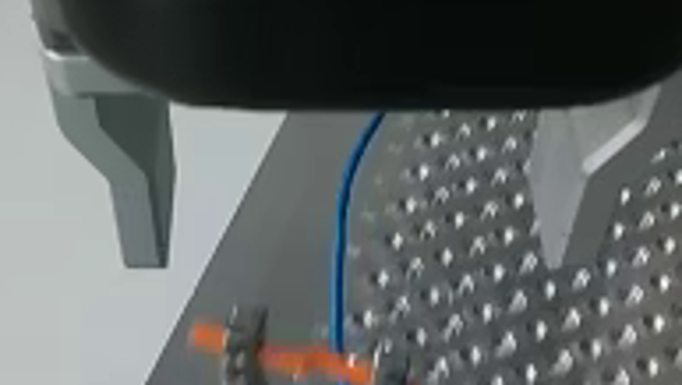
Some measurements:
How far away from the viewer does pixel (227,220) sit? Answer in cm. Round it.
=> 44
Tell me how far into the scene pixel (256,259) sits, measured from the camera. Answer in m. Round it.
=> 0.41
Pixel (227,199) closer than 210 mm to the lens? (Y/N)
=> N
